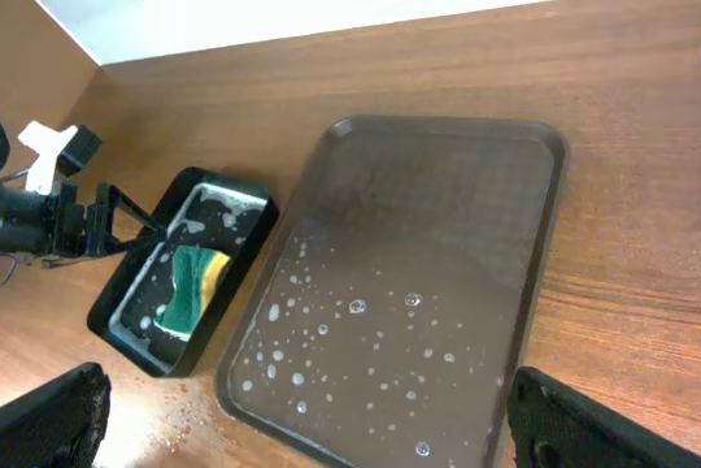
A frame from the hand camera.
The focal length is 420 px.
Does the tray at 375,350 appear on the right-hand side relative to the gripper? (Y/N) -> Y
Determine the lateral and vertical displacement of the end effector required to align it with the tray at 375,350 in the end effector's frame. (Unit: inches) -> Right: 2.7in / down: 8.5in
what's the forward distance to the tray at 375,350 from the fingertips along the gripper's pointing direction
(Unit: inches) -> About 10.6in
